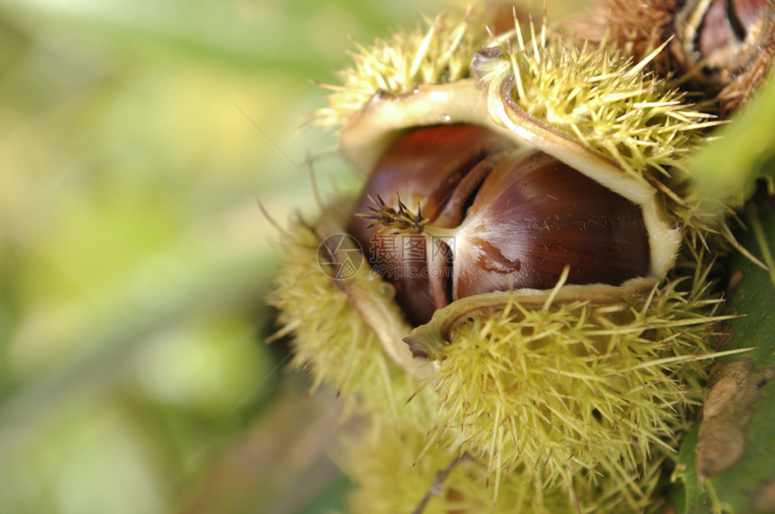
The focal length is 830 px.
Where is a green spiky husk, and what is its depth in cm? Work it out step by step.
Pixel: (519, 382)
Opposite edges: (296, 353), (696, 403)
Size in the image = √((696 - 296)² + (403 - 353)²) = 403 px
True size ≈ 6.3 cm
Depth = focal length × true size / size in the image = 830 × 6.3 / 403 = 13.0 cm
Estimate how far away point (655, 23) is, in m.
0.14
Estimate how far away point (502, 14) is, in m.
0.17
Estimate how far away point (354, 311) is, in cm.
14.5
